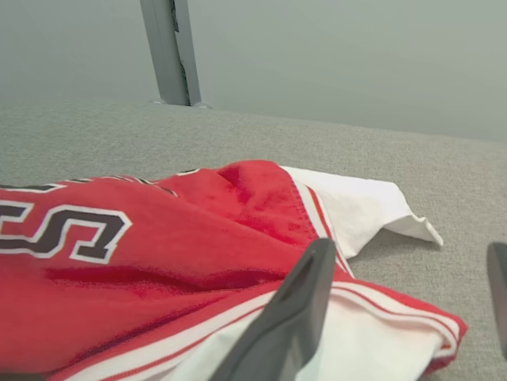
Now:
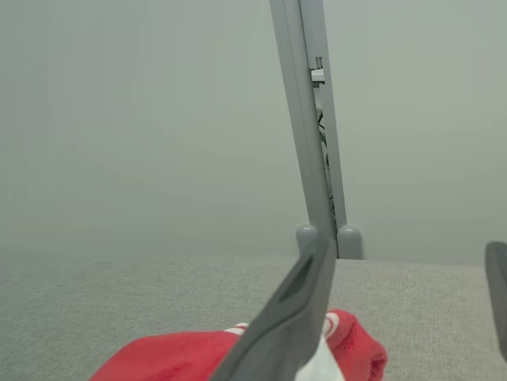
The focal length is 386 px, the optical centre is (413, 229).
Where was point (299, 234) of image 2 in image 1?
[151, 103]
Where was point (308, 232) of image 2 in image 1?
[159, 104]
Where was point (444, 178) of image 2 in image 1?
[296, 54]
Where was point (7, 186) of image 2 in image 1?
out of view
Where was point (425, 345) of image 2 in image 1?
[238, 143]
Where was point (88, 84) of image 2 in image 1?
out of view
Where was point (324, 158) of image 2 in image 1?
[171, 21]
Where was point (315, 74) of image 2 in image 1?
out of view
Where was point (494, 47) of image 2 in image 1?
out of view
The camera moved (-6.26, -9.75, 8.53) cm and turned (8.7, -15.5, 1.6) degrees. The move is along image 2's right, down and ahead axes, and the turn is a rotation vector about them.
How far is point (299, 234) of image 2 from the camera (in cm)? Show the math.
In image 1: (151, 103)
Lens distortion: too large to triangulate
Depth by eye ≈ 64.2 cm
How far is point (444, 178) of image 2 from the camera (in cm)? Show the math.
In image 1: (296, 54)
Lens distortion: small
With the camera's turn undone = (296, 54) rotated by (-8.7, 15.5, -1.6) degrees = (404, 128)
Parallax in y = 128 − 178 = -50 px
Pixels from centre = 128 − 229 = -101 px
Depth = (focal length × move down − pixels from centre × move ahead) ÷ parallax = (386 × (-9.75) − (-101) × 8.53) ÷ (-50) = (-3763.5 − (-861.53)) ÷ (-50) = -2901.97 ÷ (-50) = 58.0 cm
